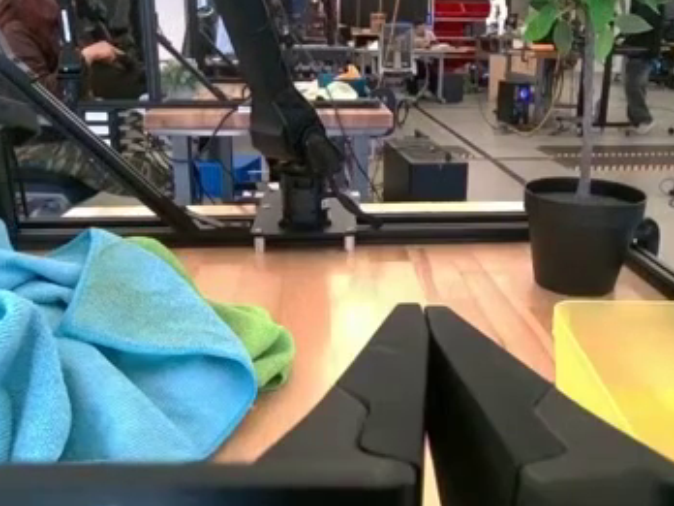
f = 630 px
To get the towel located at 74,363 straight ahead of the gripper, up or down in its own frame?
down
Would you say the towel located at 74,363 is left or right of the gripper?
left
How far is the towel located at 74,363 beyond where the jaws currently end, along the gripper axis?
about 205 mm
